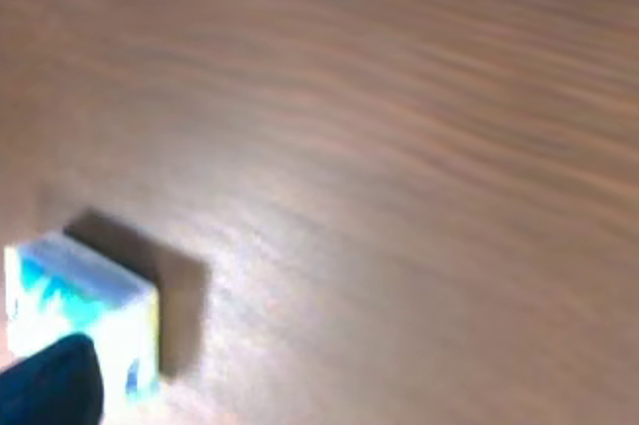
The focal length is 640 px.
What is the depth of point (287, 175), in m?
0.227
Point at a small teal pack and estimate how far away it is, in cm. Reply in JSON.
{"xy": [71, 294], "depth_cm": 25.6}
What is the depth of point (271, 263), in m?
0.238
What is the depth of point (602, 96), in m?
0.167
